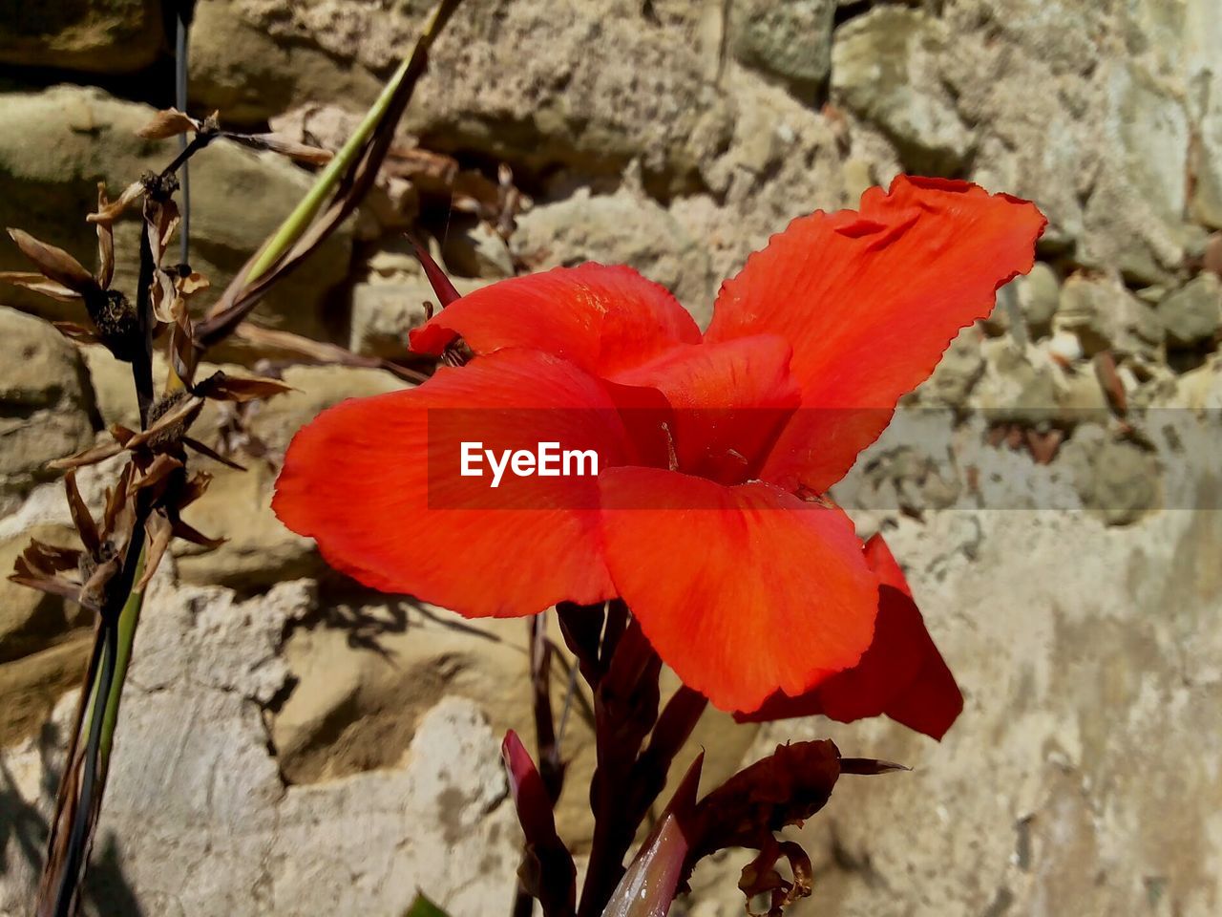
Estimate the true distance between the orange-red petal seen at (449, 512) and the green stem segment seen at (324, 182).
roughly 8.6 centimeters
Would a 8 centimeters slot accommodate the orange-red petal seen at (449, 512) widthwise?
Yes
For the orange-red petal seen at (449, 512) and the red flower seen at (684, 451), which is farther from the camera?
That would be the red flower.
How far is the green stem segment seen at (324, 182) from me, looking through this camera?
21.1 centimeters from the camera.
